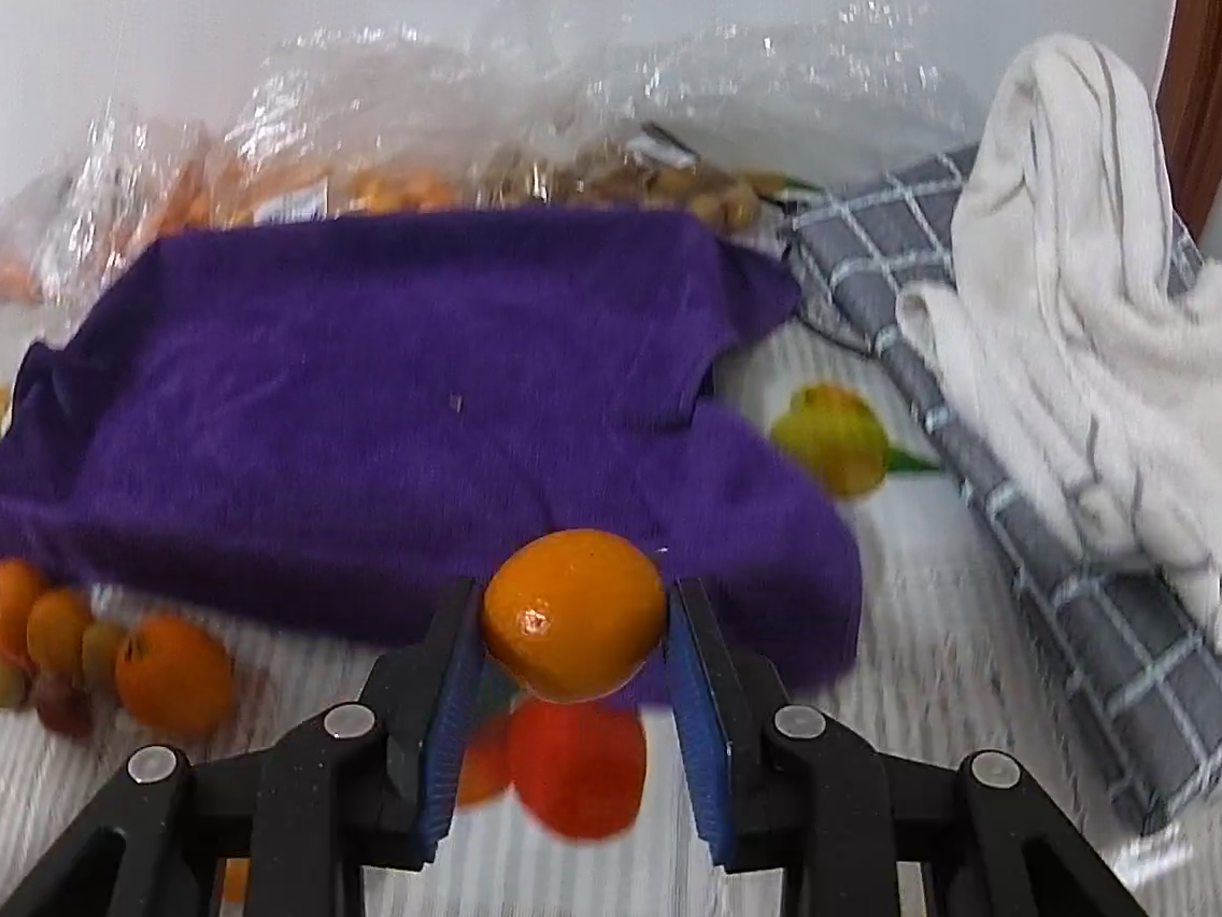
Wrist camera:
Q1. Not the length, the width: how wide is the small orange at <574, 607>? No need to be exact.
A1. 31 millimetres

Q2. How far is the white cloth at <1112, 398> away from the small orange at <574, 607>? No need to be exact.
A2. 207 millimetres

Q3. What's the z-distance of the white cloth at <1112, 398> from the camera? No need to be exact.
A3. 177 millimetres

